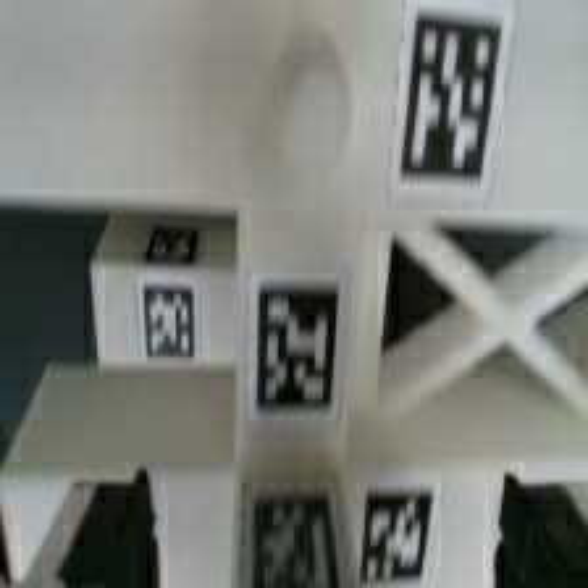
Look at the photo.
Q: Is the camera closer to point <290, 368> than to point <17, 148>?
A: No.
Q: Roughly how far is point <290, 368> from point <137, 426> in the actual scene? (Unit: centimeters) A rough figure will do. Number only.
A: 5
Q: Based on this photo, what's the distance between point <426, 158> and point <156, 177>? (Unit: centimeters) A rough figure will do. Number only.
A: 6
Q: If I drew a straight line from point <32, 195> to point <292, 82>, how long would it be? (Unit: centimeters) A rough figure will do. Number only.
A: 6
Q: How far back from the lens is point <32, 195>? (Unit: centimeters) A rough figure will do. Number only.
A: 9
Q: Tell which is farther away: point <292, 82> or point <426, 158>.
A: point <426, 158>
